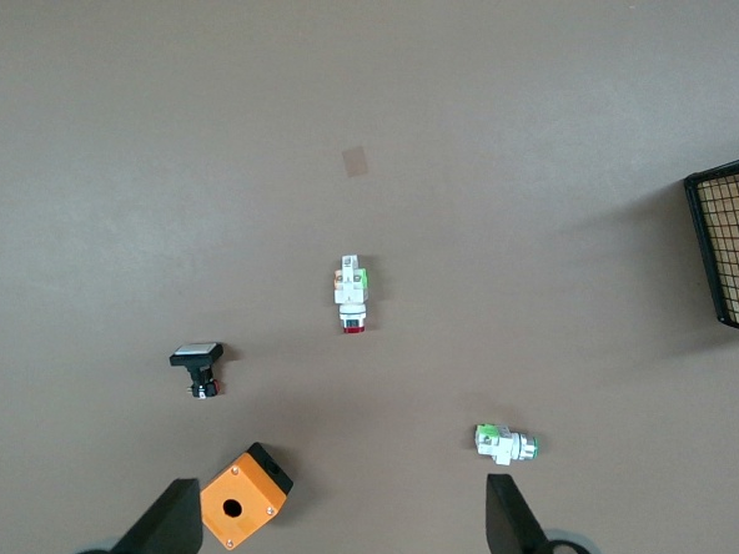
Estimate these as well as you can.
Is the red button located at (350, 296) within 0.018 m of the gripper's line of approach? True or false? False
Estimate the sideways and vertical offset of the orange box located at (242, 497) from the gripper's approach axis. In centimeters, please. left by 13.5 and down by 17.5
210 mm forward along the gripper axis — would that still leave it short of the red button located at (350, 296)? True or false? True
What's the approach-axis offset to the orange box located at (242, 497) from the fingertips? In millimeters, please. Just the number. 340
